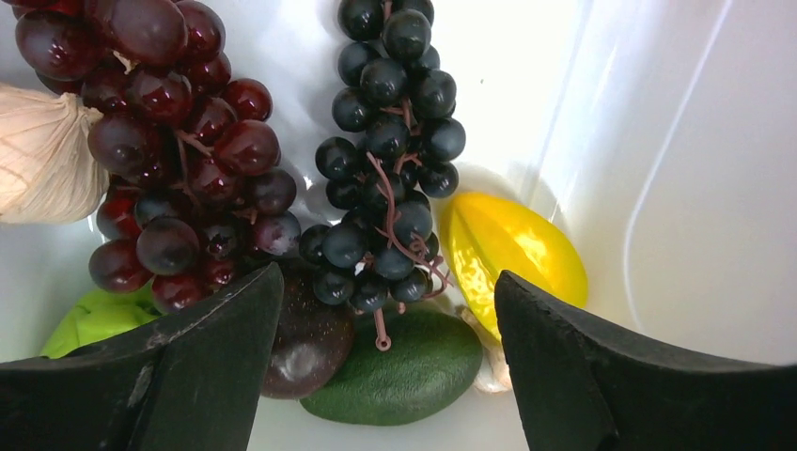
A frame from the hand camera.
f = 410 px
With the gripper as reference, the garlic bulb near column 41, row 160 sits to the left.
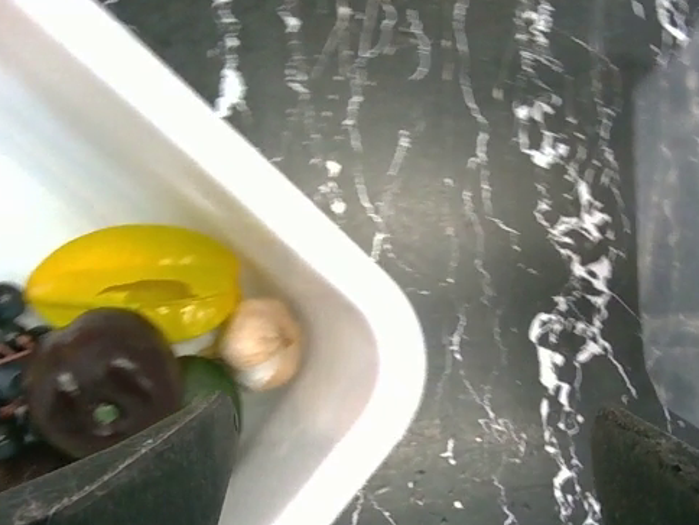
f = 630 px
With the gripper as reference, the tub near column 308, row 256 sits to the left.
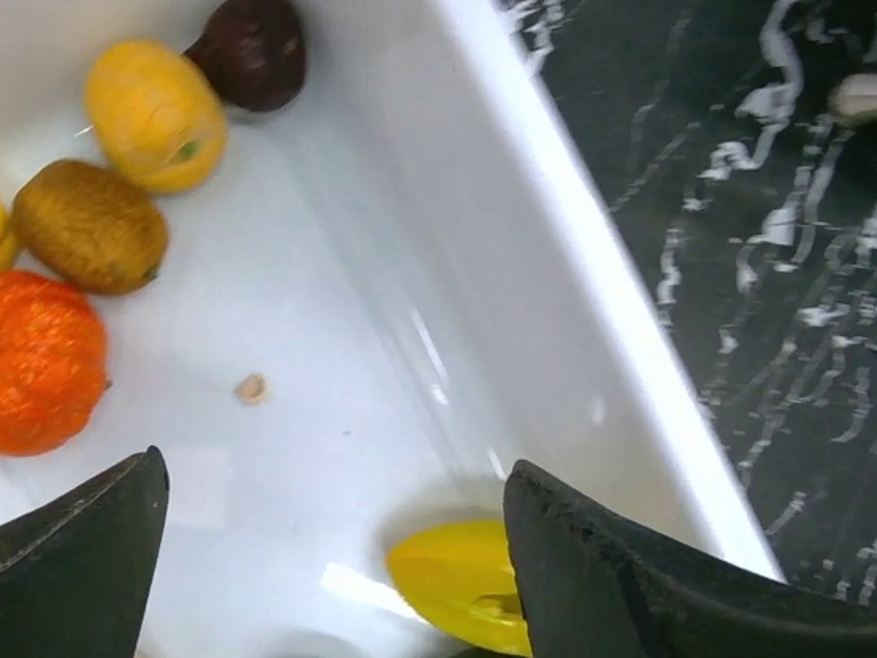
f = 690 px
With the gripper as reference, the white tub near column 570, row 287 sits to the right.
